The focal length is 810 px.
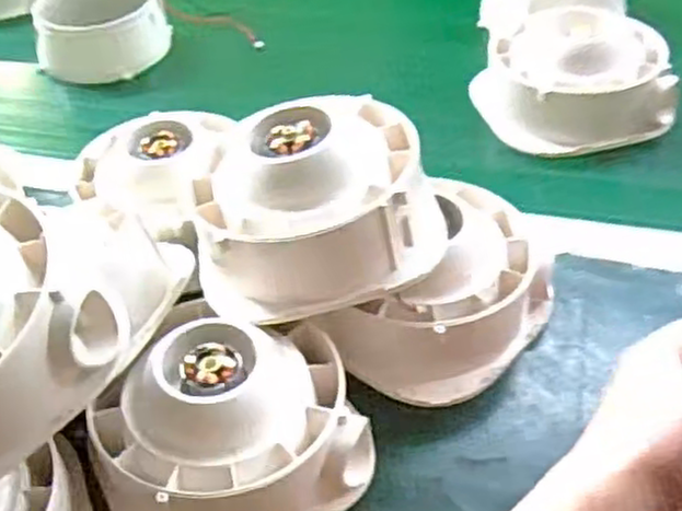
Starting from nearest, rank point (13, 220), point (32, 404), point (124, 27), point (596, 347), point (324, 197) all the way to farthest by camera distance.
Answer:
1. point (32, 404)
2. point (13, 220)
3. point (324, 197)
4. point (596, 347)
5. point (124, 27)

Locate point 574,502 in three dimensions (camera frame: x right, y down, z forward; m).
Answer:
(0.091, 0.097, 0.323)

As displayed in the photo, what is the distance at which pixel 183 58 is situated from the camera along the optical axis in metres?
0.770

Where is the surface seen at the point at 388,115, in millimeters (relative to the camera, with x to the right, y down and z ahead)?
(26, -80, 477)

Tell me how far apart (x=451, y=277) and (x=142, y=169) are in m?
0.214

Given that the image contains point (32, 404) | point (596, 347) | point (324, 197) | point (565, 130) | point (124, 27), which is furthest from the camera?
point (124, 27)

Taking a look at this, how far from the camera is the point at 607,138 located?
0.634 meters

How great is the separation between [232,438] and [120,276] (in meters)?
0.104

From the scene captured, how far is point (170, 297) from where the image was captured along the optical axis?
0.447 metres

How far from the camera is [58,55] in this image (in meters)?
0.735

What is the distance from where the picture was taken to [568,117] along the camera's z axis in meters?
0.628

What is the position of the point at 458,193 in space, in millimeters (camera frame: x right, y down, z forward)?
(71, -38, 511)

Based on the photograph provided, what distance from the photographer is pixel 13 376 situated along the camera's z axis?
0.325m

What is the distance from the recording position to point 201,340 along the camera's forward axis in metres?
0.404

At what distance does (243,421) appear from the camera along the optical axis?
384mm

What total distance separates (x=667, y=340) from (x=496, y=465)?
105 millimetres

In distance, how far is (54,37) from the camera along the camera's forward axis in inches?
28.83

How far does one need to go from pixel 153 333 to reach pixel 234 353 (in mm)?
56

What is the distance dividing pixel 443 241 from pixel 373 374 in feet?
0.277

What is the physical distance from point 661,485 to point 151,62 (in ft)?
1.954

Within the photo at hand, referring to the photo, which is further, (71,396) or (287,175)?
(287,175)

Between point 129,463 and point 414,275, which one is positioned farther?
point 414,275
